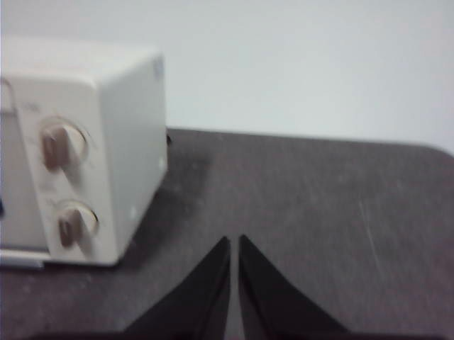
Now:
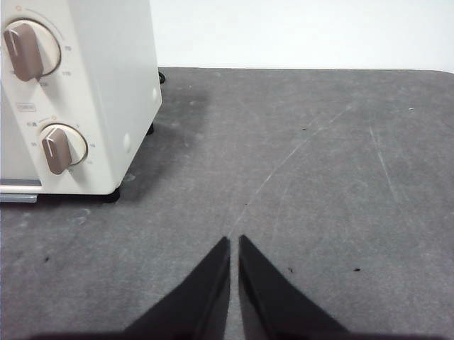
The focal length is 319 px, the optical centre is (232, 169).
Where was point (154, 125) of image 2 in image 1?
[158, 190]
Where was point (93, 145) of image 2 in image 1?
[103, 222]
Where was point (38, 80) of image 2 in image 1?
[62, 168]
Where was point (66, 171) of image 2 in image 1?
[75, 244]
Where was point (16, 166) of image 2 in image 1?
[30, 235]
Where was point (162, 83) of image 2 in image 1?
[167, 145]
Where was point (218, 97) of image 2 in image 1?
[219, 162]
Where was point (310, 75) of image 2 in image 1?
[306, 143]
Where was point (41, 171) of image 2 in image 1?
[52, 243]
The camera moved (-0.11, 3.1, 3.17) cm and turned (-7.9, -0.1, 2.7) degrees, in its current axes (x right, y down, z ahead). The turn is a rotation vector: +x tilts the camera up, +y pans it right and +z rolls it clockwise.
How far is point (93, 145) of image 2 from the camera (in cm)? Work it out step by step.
Match in image 1: (103, 222)
Lens distortion: small
With the camera's turn undone = (103, 222) rotated by (7.9, 0.1, -2.7) degrees = (107, 183)
Disparity in y = 183 - 145 = 38 px
Pixels from centre = 183 - 169 = 14 px
Depth = (focal length × move down - pixels from centre × move ahead) / disparity = (319 × 3.1 - 14 × 3.17) / 38 = (988.9 - 44.38) / 38 = 944.52 / 38 = 24.9 cm
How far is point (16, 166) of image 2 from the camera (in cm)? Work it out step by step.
Match in image 1: (30, 235)
Lens distortion: small
With the camera's turn undone = (30, 235) rotated by (7.9, 0.1, -2.7) degrees = (37, 199)
Disparity in y = 199 - 166 = 33 px
Pixels from centre = 199 - 169 = 30 px
Depth = (focal length × move down - pixels from centre × move ahead) / disparity = (319 × 3.1 - 30 × 3.17) / 33 = (988.9 - 95.1) / 33 = 893.8 / 33 = 27.1 cm
